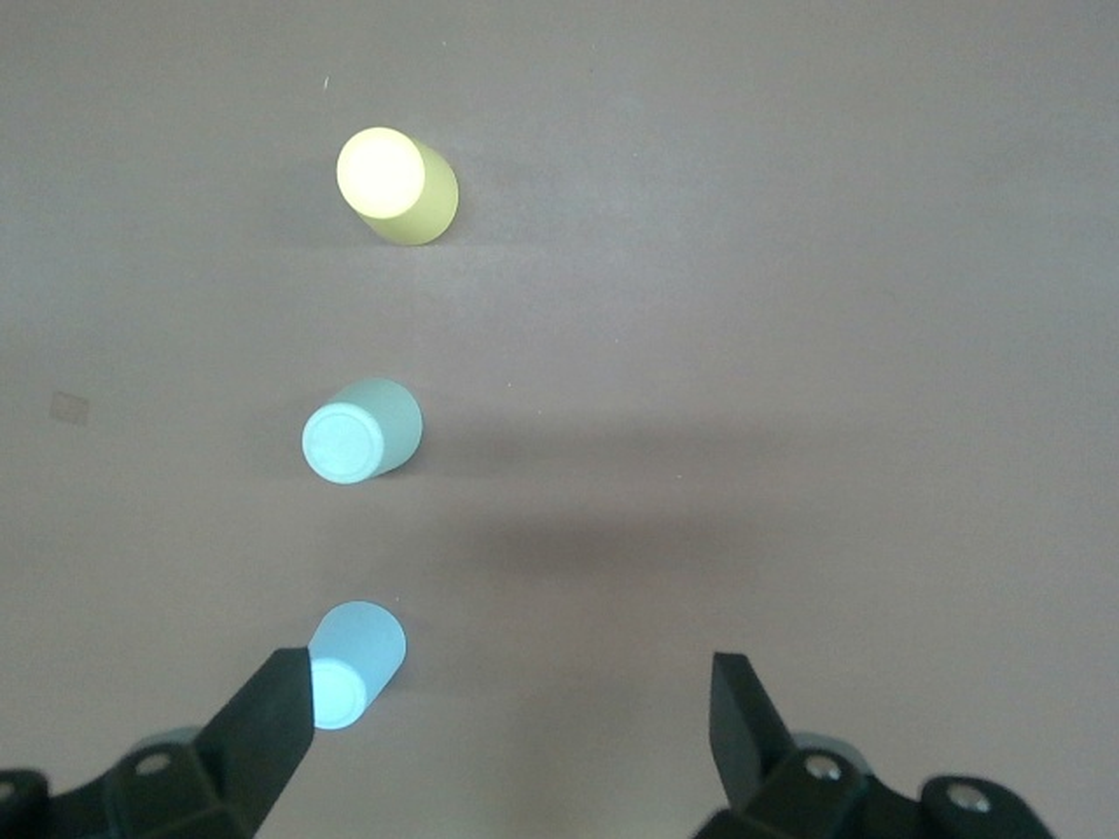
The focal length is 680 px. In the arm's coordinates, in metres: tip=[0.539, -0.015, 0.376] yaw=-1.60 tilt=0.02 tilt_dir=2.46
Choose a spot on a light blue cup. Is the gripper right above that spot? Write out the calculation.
Light blue cup: at (362, 436)
Going straight down, the gripper lands at: (552, 434)
Error right in the picture ≈ -0.125 m
Error up in the picture ≈ 0.012 m
Picture right, in the arm's axes = (cos(yaw), sin(yaw)) = (cos(-1.60), sin(-1.60)) = (-0.029, -1.000)
Picture up, in the arm's axes = (-sin(yaw), cos(yaw)) = (1.000, -0.029)
Move = error right × picture right + error up × picture up = -0.125 × (-0.029, -1.000) + 0.012 × (1.000, -0.029) = (0.016, 0.125) m
Target = tip + move = (0.539, -0.015) + (0.016, 0.125) = (0.555, 0.110) m
Distance to move = √(0.016² + 0.125²) = 0.126 m
Lined up (within 0.02 m)? 0.126 ≥ 0.02, so no
